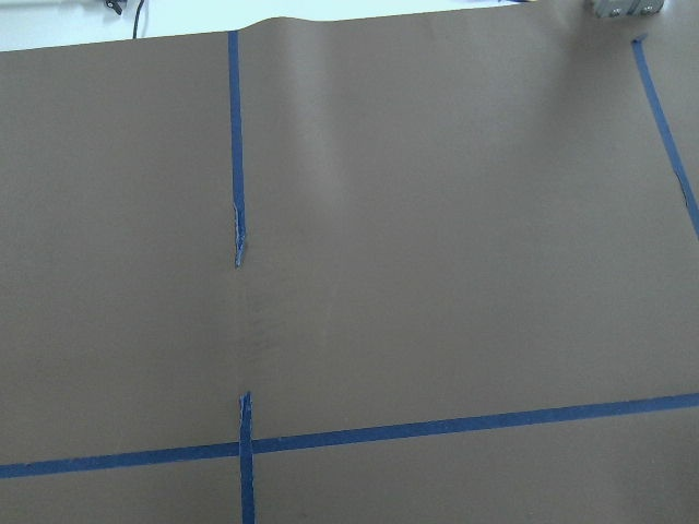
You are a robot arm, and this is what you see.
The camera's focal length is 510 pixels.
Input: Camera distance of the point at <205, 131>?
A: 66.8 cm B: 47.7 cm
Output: B: 47.7 cm
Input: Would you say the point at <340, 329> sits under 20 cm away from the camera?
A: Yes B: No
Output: B: No
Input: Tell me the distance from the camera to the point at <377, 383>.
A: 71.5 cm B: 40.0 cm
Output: B: 40.0 cm
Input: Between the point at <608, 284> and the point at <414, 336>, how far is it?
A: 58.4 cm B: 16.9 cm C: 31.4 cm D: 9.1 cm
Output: B: 16.9 cm
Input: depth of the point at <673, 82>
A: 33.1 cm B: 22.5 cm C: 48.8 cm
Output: C: 48.8 cm
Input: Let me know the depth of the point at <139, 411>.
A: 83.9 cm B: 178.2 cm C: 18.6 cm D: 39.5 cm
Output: D: 39.5 cm
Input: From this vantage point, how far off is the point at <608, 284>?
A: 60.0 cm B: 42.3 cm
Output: B: 42.3 cm
